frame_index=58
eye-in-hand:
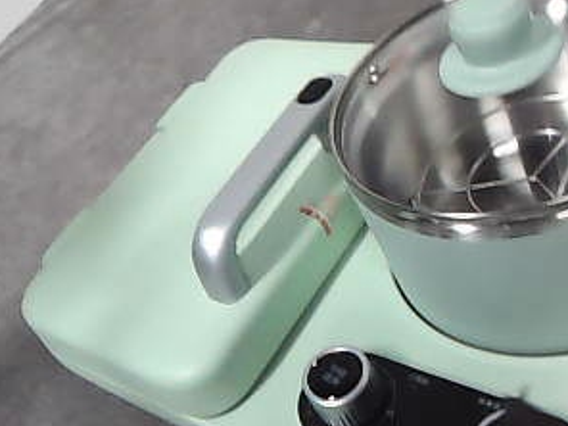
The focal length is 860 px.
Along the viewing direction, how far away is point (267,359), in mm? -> Roughly 427 mm.
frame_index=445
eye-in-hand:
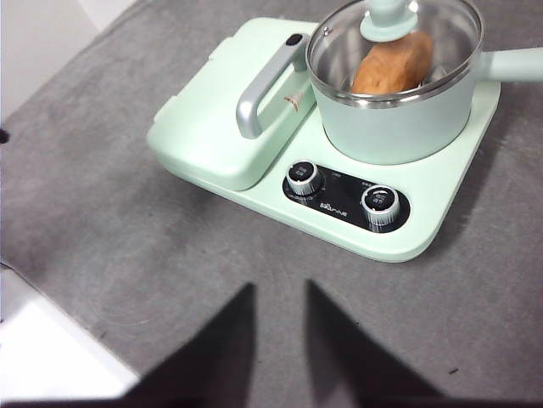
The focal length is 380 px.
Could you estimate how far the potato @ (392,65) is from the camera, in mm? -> Roughly 347 mm.
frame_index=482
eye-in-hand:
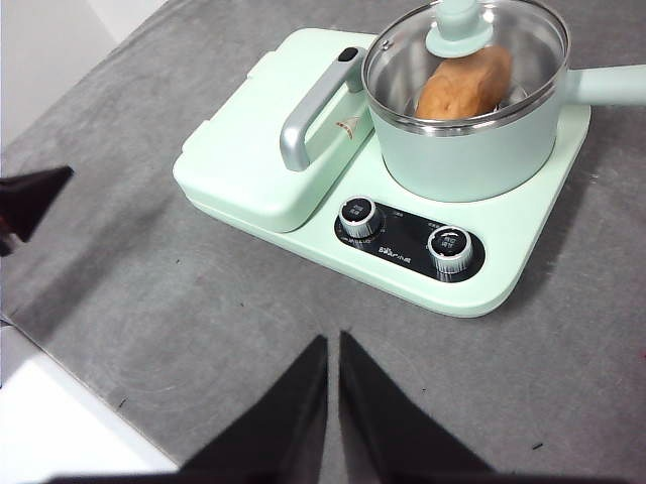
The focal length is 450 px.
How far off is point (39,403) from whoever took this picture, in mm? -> Roughly 460 mm.
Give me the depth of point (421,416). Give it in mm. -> Roughly 81 mm.
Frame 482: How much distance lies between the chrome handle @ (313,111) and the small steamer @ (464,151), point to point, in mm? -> Roughly 140 mm.
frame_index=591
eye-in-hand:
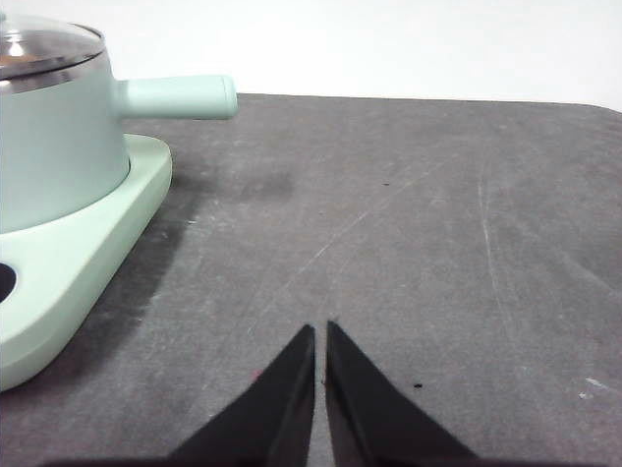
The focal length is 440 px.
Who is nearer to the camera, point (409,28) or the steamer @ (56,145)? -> The steamer @ (56,145).
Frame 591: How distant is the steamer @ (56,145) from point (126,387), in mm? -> Roughly 145 mm.
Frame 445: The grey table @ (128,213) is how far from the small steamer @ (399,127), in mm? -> Roughly 375 mm.
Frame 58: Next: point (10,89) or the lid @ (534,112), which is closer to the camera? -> The lid @ (534,112).
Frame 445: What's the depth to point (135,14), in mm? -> Roughly 866 mm.
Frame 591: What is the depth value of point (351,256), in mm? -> Roughly 346 mm.
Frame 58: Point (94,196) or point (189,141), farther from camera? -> Point (94,196).
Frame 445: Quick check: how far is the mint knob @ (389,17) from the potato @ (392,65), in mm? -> Roughly 41 mm.
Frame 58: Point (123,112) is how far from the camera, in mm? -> Roughly 778 mm.
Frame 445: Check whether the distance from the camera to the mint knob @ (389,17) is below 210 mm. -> No.
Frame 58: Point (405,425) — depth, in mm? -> Roughly 382 mm.
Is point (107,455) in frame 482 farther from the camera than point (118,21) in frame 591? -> No.
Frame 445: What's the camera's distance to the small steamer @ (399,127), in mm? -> Roughly 340 mm.
